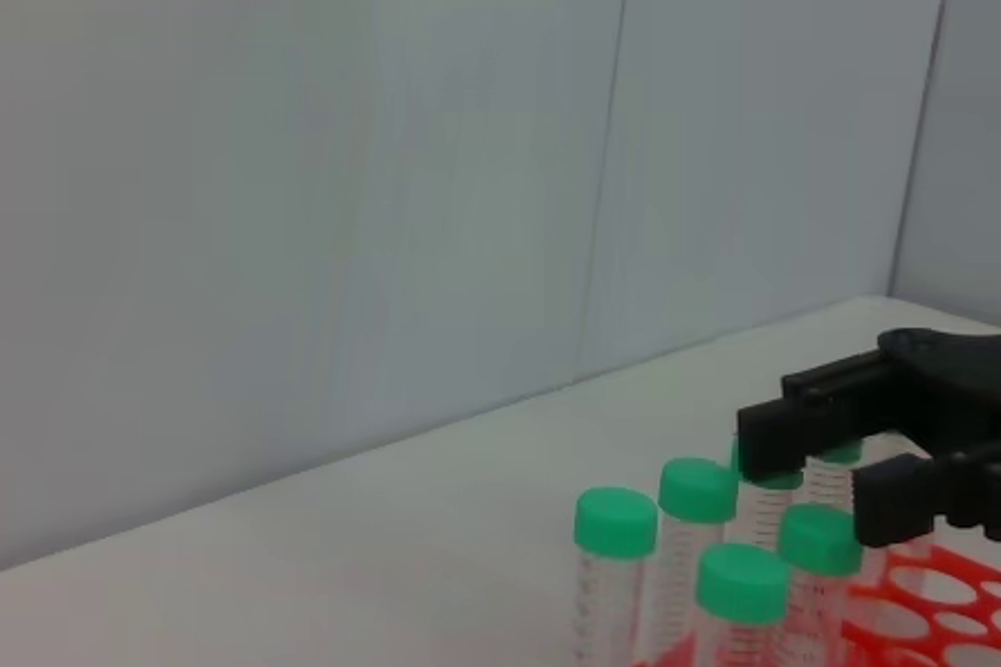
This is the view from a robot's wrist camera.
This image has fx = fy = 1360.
Compared with 1 centimeter, is the green cap at (746, 580) wider? (yes/no)

Yes.

Which 3D move takes the test tube at (616, 522) to the green cap at (746, 580), stated as camera left/right, up/down and forward/back distances? Measure in centimetres.

3 centimeters right / 1 centimeter down / 3 centimeters back.

